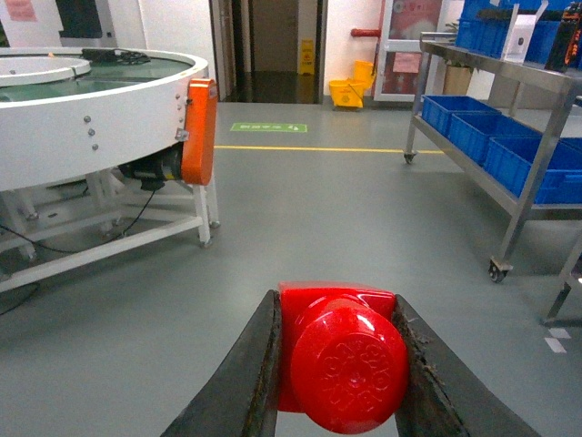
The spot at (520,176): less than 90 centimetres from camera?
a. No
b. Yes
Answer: a
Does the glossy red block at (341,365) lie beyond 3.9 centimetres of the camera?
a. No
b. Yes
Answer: b
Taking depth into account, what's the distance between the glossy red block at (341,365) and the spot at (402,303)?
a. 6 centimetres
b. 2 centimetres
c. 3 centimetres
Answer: b
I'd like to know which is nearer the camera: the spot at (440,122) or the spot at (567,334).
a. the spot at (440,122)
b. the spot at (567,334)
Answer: b
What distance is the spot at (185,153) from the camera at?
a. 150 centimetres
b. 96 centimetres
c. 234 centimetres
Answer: a
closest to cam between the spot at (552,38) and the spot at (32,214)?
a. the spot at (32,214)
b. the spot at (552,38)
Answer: b
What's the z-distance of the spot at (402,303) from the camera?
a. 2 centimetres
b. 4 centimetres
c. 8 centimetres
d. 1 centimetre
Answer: c
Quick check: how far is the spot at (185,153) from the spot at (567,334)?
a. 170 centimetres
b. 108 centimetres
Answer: a
